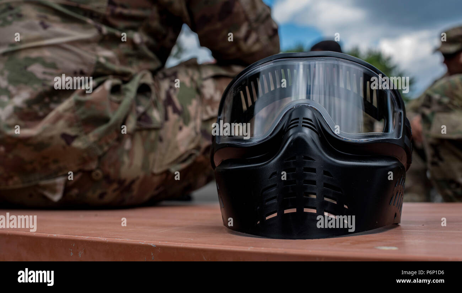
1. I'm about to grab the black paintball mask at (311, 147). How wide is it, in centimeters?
Just about 18.6 cm.
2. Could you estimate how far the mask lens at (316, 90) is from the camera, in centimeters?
The mask lens at (316, 90) sits about 57.2 cm away.
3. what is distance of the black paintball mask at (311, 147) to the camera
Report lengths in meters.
The camera is 0.538 m from the black paintball mask at (311, 147).
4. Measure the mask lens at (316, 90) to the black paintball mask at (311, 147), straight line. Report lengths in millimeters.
That's roughly 64 mm.
